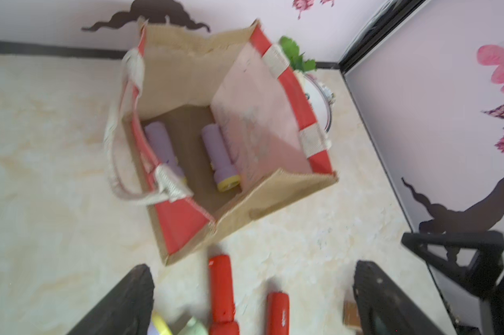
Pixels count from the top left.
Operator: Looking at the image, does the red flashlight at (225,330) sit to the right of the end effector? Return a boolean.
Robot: false
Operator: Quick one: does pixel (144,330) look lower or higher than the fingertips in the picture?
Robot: lower
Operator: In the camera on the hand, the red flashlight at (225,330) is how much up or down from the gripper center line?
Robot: down by 33.0 cm
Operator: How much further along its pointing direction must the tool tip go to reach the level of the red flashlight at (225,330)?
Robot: 16.2 cm
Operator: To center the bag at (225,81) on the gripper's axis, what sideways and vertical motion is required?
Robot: left by 4.7 cm / down by 5.9 cm
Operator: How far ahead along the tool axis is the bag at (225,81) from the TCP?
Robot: 42.3 cm
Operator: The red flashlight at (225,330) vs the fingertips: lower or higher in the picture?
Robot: lower
